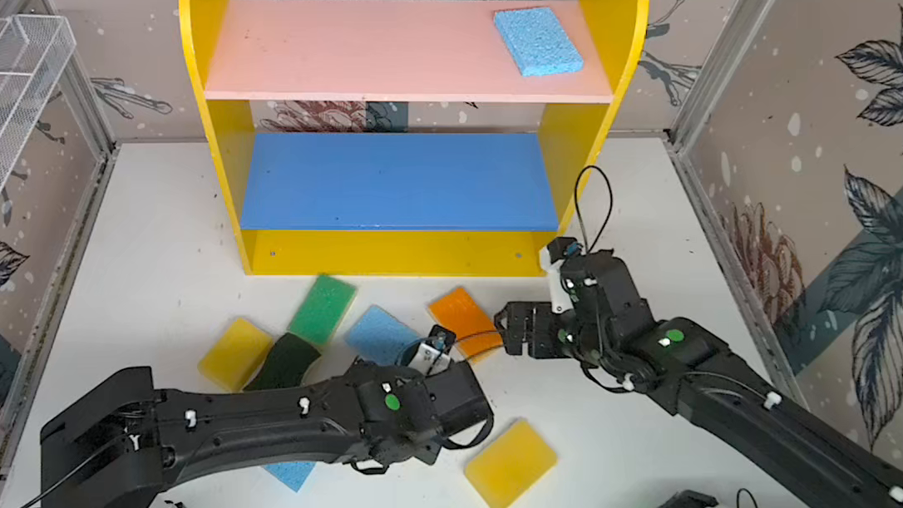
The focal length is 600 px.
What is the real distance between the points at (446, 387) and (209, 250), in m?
0.591
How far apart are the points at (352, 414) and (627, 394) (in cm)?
27.2
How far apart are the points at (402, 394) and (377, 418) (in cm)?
7.4
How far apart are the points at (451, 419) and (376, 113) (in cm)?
74.7
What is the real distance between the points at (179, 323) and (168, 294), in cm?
6.4
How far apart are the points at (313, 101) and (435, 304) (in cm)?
48.8
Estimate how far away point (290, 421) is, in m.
0.494
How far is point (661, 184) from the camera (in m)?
1.167
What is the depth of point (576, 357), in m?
0.695
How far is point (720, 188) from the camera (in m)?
1.144
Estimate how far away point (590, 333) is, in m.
0.665
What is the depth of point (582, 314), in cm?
64.5
